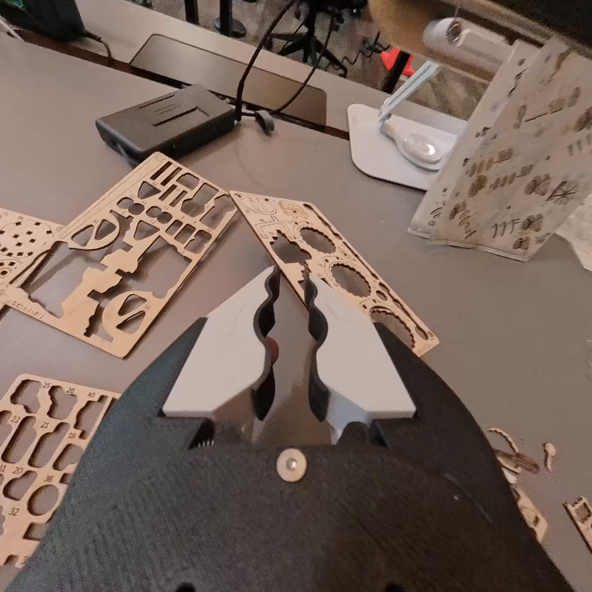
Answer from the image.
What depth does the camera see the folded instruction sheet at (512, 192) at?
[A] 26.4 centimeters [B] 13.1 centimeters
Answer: A
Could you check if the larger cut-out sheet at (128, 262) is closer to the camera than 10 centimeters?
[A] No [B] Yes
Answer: A
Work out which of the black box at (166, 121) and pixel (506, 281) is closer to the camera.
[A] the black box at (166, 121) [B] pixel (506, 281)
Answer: A
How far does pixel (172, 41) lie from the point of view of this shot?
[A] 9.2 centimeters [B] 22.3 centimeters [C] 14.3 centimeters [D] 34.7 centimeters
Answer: D
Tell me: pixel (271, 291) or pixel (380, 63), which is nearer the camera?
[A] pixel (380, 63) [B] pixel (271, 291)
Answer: B
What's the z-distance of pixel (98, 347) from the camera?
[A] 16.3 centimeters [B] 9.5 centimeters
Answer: A
